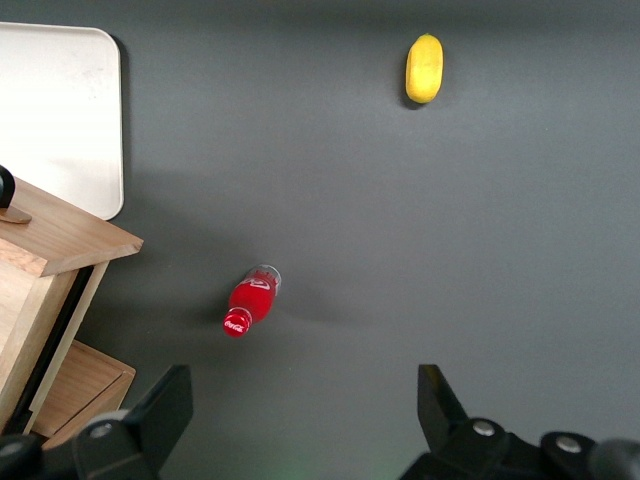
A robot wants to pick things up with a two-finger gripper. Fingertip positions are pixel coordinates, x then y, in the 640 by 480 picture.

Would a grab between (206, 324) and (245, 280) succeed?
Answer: No

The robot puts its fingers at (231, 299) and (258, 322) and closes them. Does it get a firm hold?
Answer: Yes

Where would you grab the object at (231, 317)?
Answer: [[222, 305], [259, 327]]

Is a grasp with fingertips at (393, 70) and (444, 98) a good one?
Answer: Yes

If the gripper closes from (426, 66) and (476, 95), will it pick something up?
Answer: No

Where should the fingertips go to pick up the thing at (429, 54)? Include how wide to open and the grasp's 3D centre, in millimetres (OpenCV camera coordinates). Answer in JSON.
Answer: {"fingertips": [[398, 67], [445, 73]], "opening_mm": 67, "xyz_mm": [136, -239, 537]}

